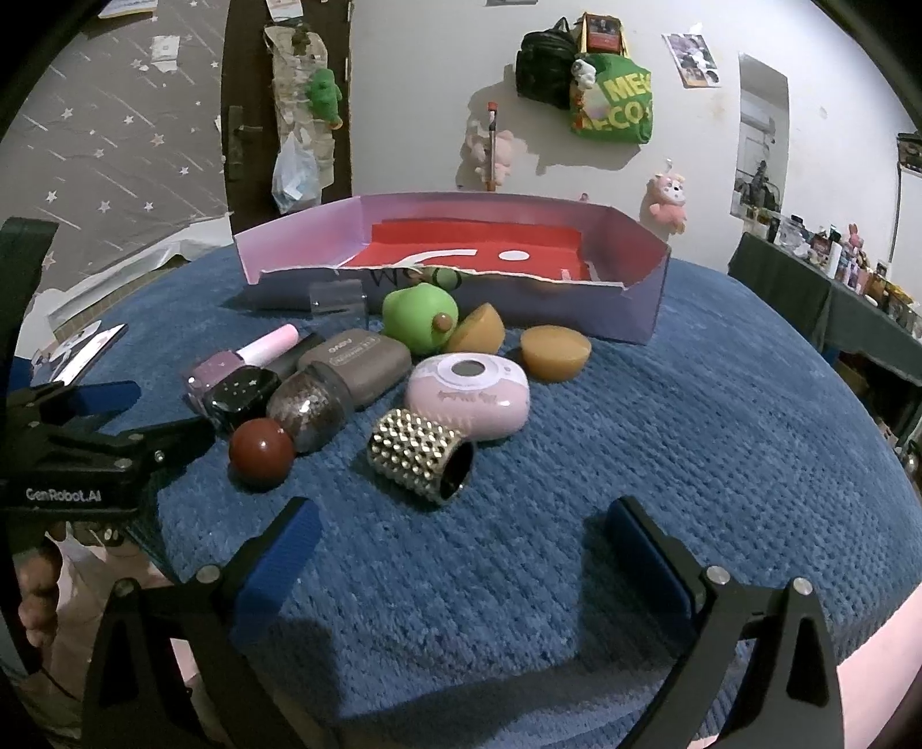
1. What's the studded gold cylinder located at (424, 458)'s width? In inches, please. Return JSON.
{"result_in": 1.0}
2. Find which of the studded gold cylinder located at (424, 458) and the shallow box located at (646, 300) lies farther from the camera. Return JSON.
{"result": "shallow box"}
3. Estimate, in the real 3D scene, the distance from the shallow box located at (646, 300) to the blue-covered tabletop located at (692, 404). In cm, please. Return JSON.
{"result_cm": 7.0}
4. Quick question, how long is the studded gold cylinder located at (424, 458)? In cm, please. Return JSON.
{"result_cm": 3.7}
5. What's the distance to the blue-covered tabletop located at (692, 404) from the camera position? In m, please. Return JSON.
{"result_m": 0.164}
